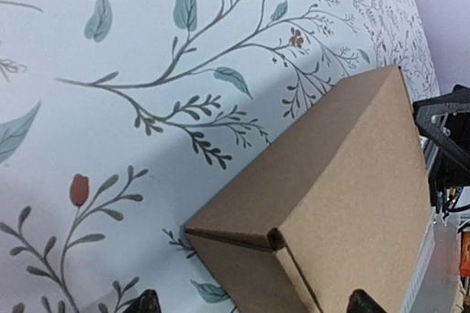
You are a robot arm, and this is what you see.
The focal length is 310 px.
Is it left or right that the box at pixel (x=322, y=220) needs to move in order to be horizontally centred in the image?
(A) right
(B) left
B
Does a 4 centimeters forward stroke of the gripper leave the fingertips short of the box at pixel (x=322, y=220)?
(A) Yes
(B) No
B
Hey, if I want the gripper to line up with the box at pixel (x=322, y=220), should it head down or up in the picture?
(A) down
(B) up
B
